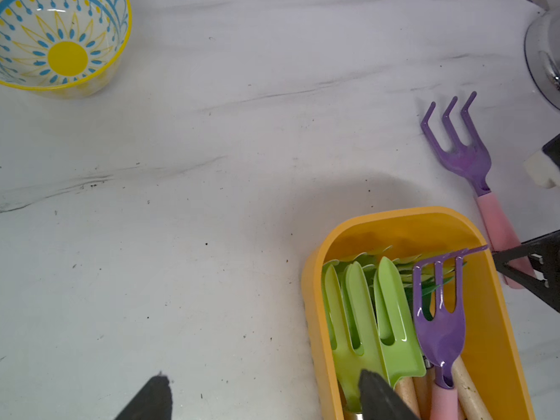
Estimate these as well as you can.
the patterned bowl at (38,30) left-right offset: 191 mm left.
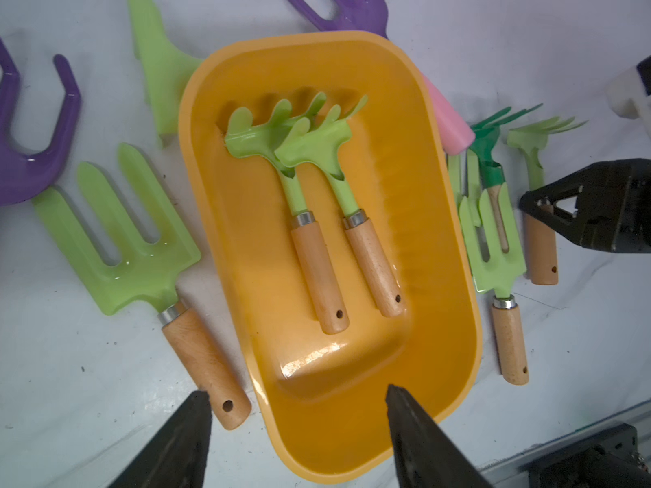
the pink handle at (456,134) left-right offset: 148 mm right.
